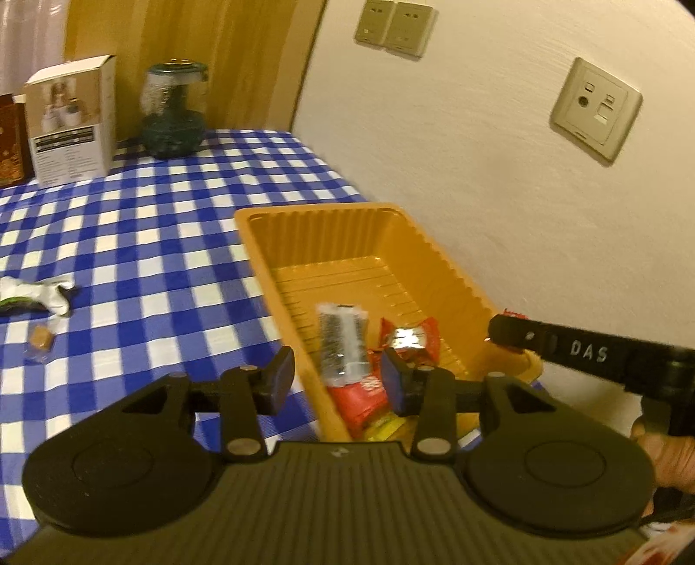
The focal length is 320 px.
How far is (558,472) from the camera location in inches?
1.70

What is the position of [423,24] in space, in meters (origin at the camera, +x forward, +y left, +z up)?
(0.347, -0.122, 0.355)

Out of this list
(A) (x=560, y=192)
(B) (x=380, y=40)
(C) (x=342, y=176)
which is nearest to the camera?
(A) (x=560, y=192)

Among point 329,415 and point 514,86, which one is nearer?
point 329,415

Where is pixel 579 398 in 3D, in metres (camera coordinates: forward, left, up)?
(0.279, -0.281, -0.144)

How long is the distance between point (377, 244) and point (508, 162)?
0.193 m

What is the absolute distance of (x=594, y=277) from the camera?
0.845 feet

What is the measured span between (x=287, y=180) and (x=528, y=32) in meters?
0.421

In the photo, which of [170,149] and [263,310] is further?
[170,149]

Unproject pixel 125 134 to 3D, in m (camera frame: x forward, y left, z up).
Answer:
(0.485, 0.409, 0.269)

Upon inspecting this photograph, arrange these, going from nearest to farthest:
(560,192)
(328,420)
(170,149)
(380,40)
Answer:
(328,420)
(560,192)
(380,40)
(170,149)

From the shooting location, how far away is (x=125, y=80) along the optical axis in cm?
41.2

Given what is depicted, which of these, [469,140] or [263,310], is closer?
[263,310]

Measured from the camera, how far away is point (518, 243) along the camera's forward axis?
331 millimetres

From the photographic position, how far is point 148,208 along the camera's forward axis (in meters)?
0.376

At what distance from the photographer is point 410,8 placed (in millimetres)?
353

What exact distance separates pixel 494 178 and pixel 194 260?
357mm

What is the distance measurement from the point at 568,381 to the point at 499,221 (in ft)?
0.687

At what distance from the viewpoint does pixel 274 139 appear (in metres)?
0.628

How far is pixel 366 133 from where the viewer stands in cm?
50.4

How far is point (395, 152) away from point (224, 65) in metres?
0.382

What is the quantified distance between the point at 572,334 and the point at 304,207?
0.282 meters

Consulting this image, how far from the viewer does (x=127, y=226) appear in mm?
341
